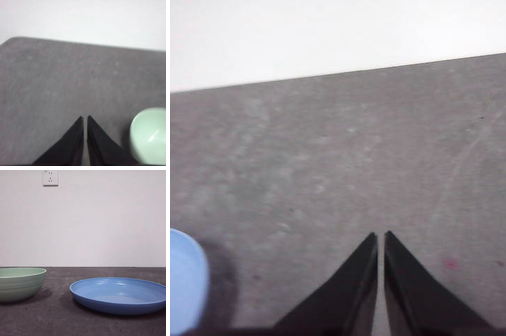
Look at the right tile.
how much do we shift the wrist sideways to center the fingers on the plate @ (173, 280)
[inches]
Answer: The lateral offset of the plate @ (173, 280) from the gripper fingertips is 6.8 inches to the left.
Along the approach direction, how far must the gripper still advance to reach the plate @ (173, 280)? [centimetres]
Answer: The approach depth from the fingertips to the plate @ (173, 280) is about 10.9 centimetres.
